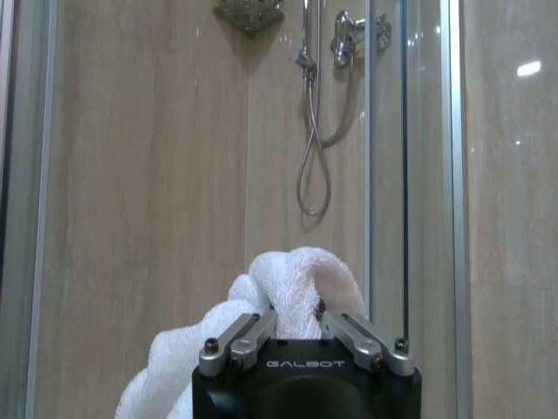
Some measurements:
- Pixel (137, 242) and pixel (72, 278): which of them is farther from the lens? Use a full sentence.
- For pixel (137, 242) versus pixel (72, 278), the deeper object is pixel (137, 242).
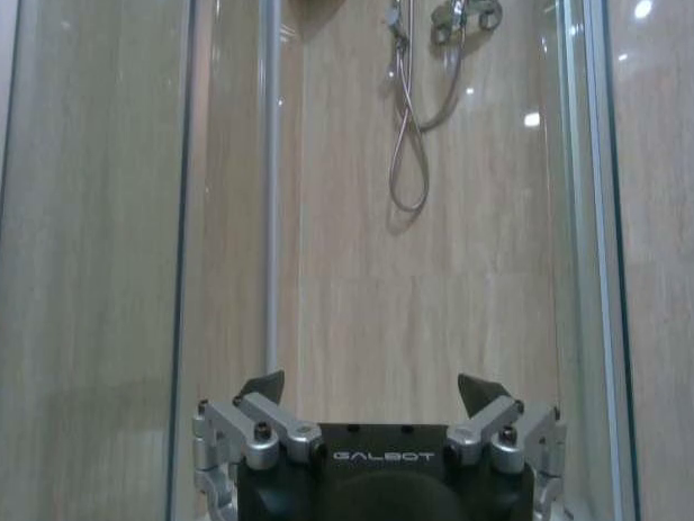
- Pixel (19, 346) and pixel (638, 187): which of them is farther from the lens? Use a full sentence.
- For pixel (19, 346) versus pixel (638, 187), the deeper object is pixel (638, 187).
